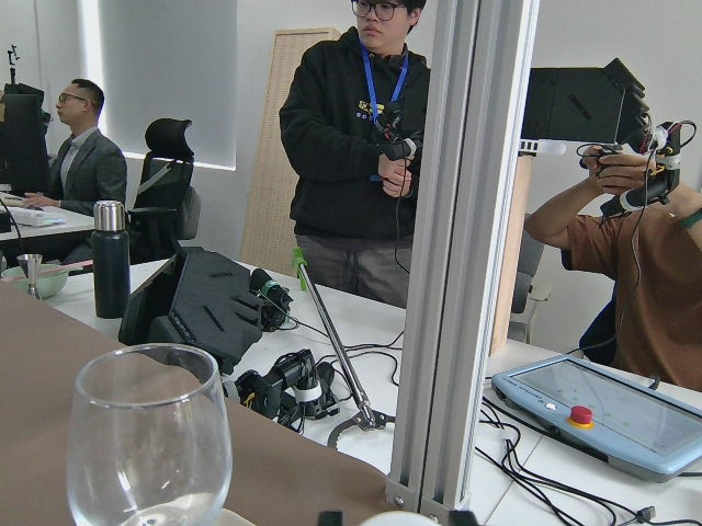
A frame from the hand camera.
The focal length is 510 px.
<question>How far is the spot at pixel (43, 374) from me, looking through this camera?</question>
<answer>62.6 centimetres</answer>
<question>What's the depth of the spot at pixel (97, 311) in this frame?</question>
<answer>108.3 centimetres</answer>
<question>What is the depth value of the spot at pixel (423, 166)?</question>
<answer>36.4 centimetres</answer>
